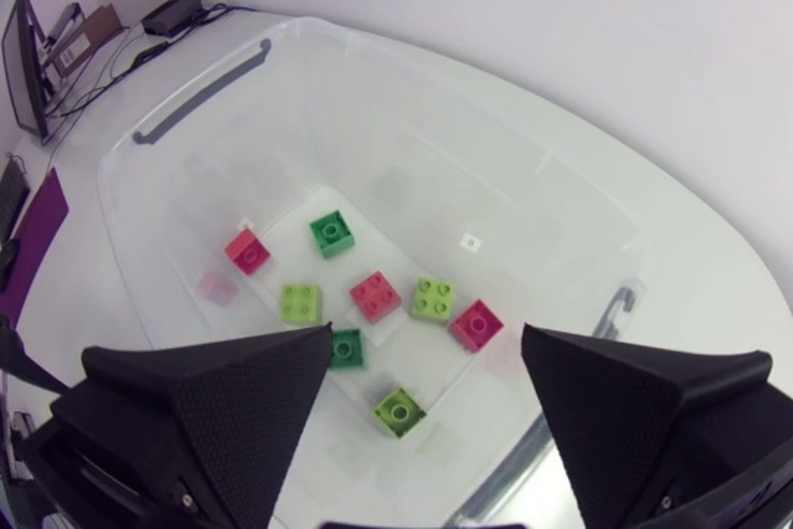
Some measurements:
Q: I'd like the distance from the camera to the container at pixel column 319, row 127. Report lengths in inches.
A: Maybe 10.4in.
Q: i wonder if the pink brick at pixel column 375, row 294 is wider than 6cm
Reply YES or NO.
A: NO
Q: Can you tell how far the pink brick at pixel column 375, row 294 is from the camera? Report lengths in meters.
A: Estimated at 0.271m.
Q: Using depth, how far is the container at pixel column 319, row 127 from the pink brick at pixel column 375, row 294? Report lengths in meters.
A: It comes to 0.152m.
